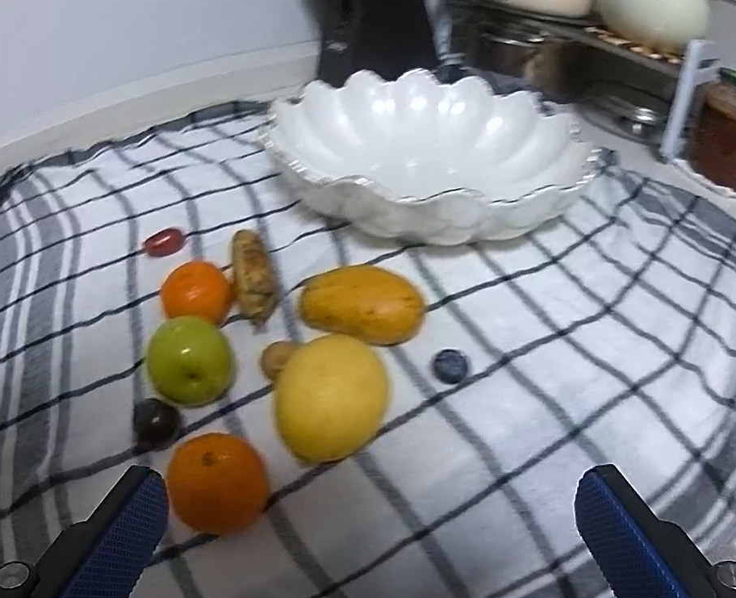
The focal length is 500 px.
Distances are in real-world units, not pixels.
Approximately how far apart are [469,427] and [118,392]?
7.96 inches

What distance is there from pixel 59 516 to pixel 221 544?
0.301 ft

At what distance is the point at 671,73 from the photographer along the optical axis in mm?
477

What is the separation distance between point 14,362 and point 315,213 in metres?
0.261

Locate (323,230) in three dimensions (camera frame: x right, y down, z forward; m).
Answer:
(-0.035, -0.053, 0.383)

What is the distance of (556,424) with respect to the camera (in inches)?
10.25

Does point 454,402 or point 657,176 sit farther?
point 657,176

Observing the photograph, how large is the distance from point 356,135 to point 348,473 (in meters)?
0.359

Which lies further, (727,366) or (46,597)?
(727,366)

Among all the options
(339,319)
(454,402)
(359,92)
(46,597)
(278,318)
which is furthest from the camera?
(359,92)

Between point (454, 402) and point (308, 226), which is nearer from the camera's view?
point (454, 402)

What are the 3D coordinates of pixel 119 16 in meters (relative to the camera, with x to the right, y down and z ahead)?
(-0.305, -0.352, 0.486)

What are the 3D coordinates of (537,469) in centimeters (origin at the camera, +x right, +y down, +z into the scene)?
(9.2, 9.2, 24.8)

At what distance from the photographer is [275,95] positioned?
2.112ft

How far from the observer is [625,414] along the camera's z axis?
26.0 cm

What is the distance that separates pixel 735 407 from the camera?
9.98 inches

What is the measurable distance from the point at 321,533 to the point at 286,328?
13.4 cm

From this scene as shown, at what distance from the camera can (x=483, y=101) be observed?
0.492 m

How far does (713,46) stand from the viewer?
45.9 cm

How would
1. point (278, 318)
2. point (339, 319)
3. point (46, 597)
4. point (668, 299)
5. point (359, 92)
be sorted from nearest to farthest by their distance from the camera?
point (46, 597) < point (339, 319) < point (278, 318) < point (668, 299) < point (359, 92)

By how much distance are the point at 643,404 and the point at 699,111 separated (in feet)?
1.500

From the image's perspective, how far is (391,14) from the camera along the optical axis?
571 mm

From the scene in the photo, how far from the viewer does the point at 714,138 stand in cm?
48.1
